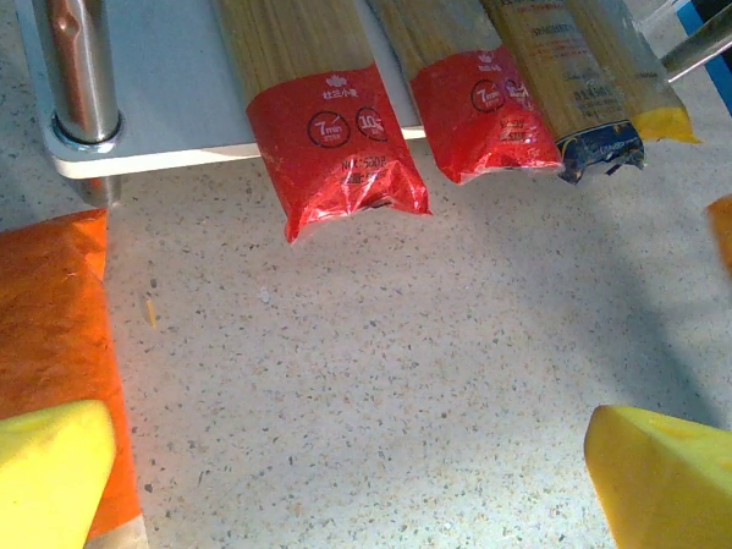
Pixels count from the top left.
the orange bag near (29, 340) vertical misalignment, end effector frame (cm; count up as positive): -4.7
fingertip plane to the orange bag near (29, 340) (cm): 8.8
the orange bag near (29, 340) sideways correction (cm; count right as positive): -13.2
